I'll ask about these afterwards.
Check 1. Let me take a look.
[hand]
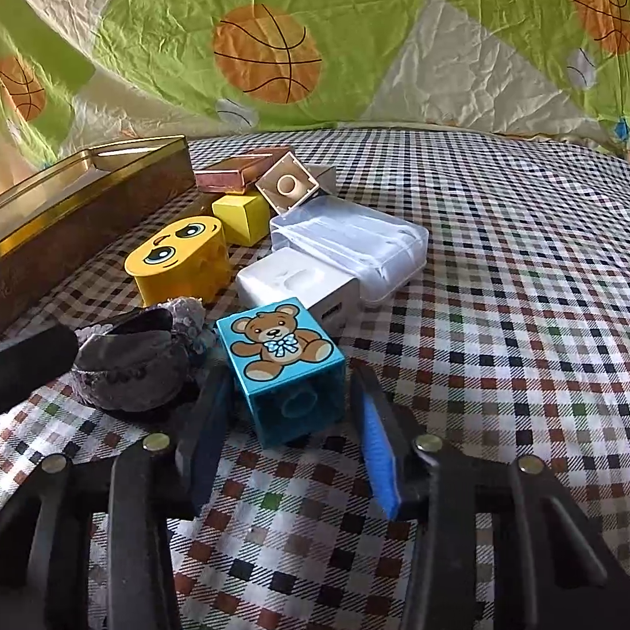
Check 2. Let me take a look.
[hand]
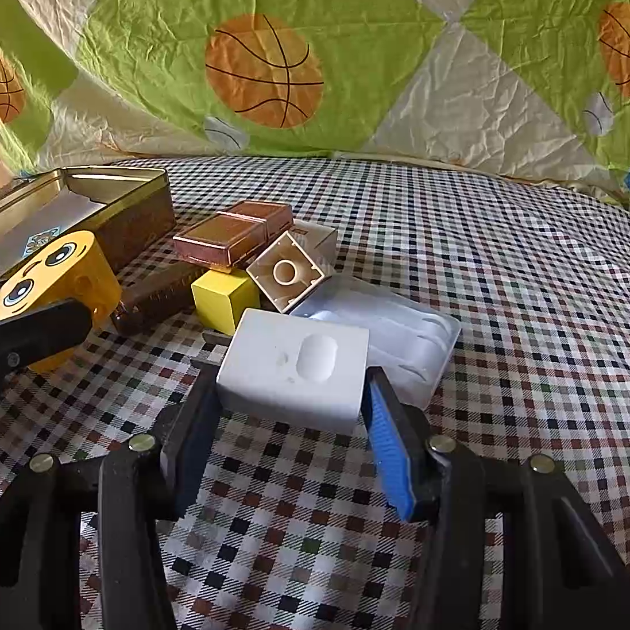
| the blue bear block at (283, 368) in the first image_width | 3.2 cm |
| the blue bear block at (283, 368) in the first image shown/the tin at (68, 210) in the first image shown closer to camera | the blue bear block |
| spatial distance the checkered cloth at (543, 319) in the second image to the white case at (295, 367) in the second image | 19.0 cm |
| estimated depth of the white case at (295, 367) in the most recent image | 11.0 cm |
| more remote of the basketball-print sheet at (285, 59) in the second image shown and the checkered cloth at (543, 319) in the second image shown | the basketball-print sheet |
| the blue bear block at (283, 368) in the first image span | 4.7 cm |
